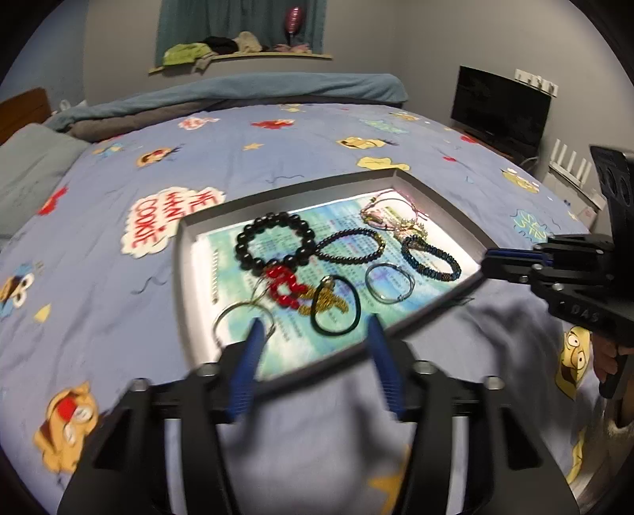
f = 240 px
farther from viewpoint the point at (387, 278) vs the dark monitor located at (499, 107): The dark monitor located at (499, 107)
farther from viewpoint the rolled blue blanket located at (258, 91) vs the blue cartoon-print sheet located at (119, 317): The rolled blue blanket
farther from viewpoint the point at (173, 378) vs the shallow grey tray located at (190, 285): The shallow grey tray located at (190, 285)
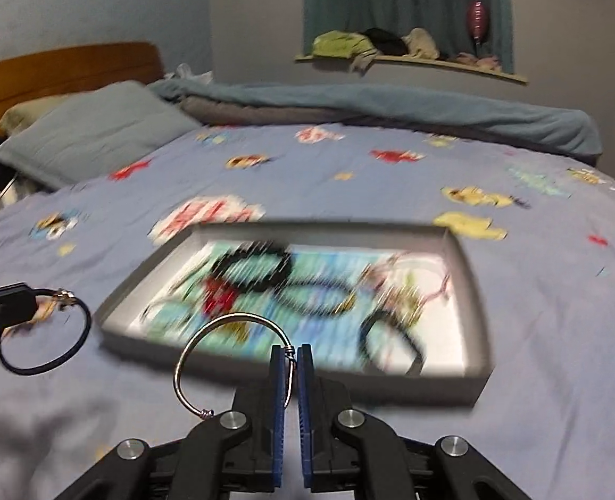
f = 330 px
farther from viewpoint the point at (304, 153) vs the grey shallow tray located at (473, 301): The point at (304, 153)
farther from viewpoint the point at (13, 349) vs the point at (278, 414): The point at (13, 349)
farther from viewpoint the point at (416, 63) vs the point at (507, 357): The point at (416, 63)
